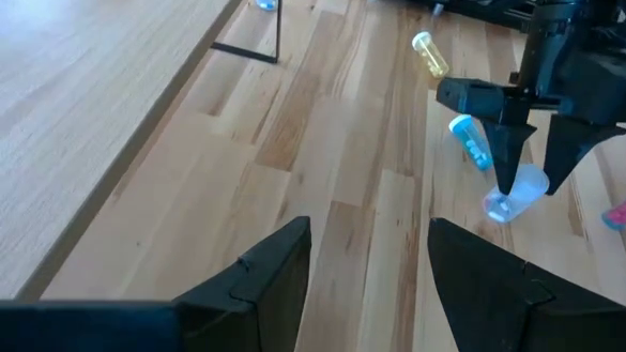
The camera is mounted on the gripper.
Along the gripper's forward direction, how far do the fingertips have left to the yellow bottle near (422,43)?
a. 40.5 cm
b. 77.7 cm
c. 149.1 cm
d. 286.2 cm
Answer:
a
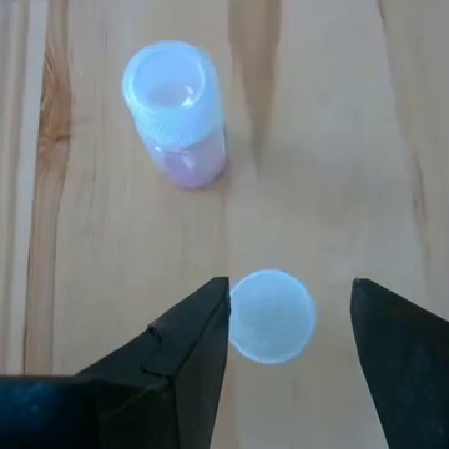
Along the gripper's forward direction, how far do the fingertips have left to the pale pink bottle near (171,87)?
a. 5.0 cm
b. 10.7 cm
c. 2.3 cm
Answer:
a
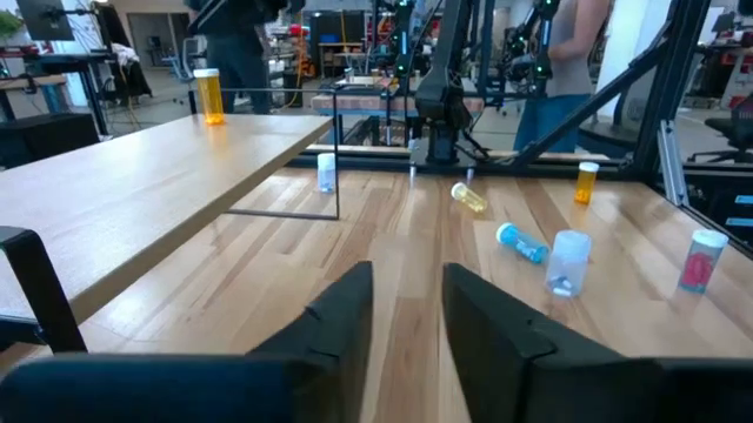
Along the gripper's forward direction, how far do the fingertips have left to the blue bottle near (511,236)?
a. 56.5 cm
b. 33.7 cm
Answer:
b
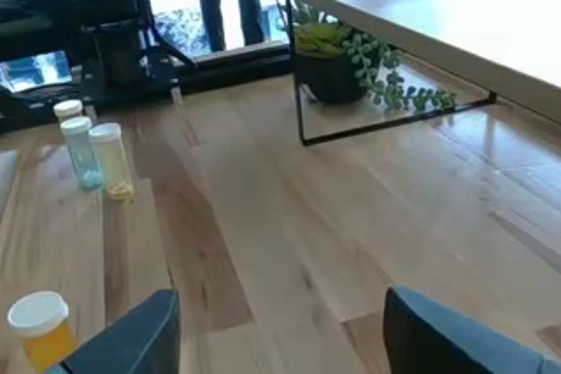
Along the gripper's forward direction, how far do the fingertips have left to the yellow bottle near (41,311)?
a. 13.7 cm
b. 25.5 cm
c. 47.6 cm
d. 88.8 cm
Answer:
a
